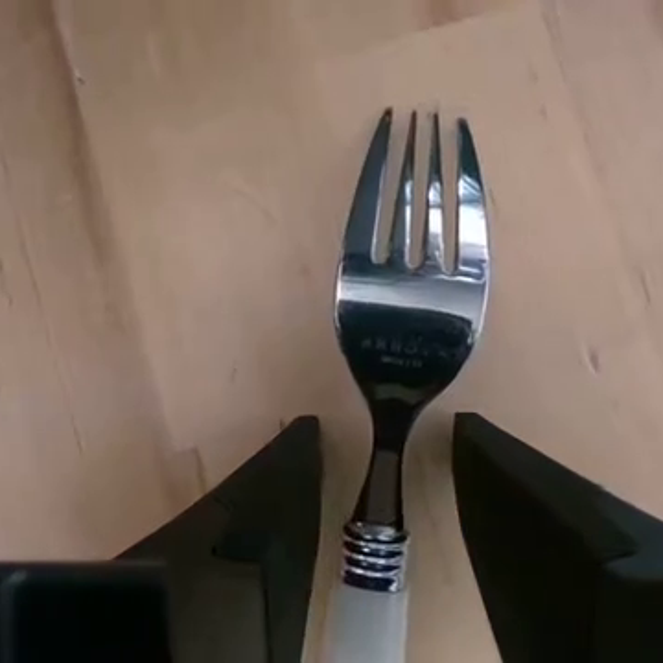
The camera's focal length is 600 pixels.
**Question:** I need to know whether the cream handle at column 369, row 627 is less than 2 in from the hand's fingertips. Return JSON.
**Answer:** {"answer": true}

